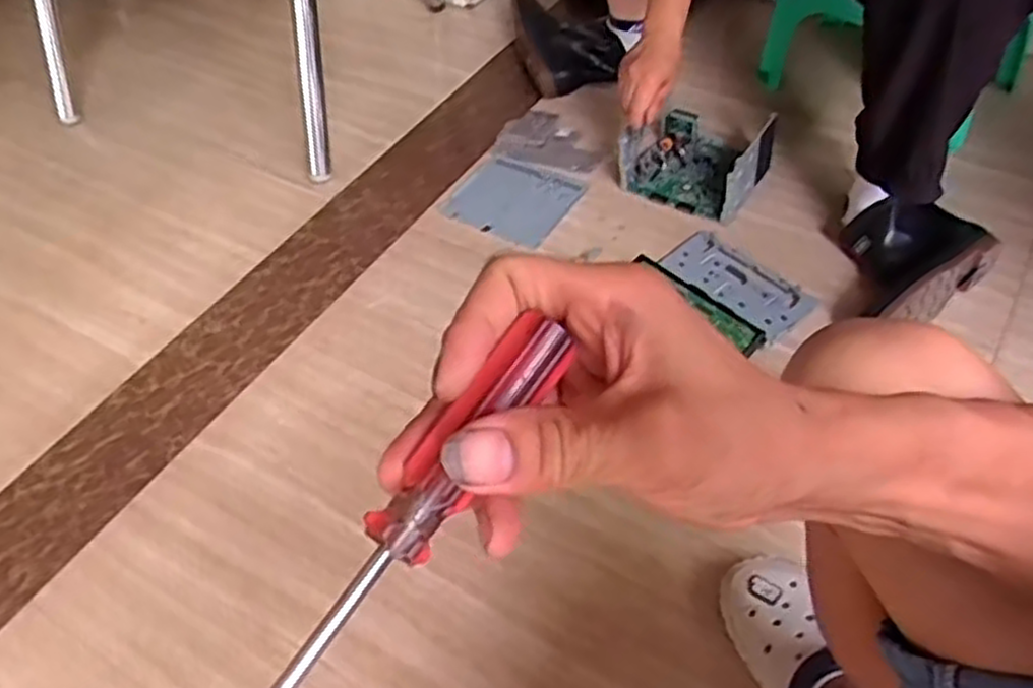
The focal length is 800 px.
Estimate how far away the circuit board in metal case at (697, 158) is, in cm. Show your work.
Edge pixels: (617, 164), (770, 164)
True size ≈ 22.9 cm
Apparent size = 770 - 617 = 153 px
Depth = focal length · true size / apparent size = 800 · 22.9 / 153 = 119.7 cm
